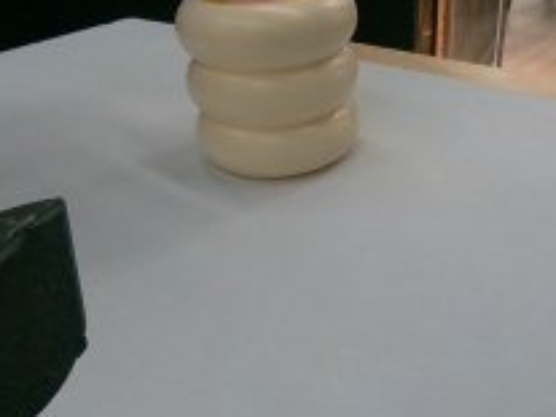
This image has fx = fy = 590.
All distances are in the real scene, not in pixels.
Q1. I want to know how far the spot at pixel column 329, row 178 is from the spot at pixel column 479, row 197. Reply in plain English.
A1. The straight-line distance between the spot at pixel column 329, row 178 and the spot at pixel column 479, row 197 is 8.8 centimetres.

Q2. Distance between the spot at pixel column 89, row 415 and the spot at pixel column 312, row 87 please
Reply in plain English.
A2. The actual distance between the spot at pixel column 89, row 415 and the spot at pixel column 312, row 87 is close to 19.8 centimetres.

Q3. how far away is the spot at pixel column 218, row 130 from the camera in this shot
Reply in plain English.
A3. The camera is separated from the spot at pixel column 218, row 130 by 34.7 centimetres.

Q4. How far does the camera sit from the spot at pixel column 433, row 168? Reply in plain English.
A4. The distance between the lens and the spot at pixel column 433, row 168 is 34.5 centimetres.

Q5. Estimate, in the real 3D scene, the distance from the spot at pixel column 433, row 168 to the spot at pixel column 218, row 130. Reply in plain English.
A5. Measured point to point, the spot at pixel column 433, row 168 and the spot at pixel column 218, row 130 are 12.9 centimetres apart.

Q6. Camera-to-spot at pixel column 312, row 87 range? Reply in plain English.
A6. From the viewpoint of this photo, the spot at pixel column 312, row 87 is 32.2 centimetres away.

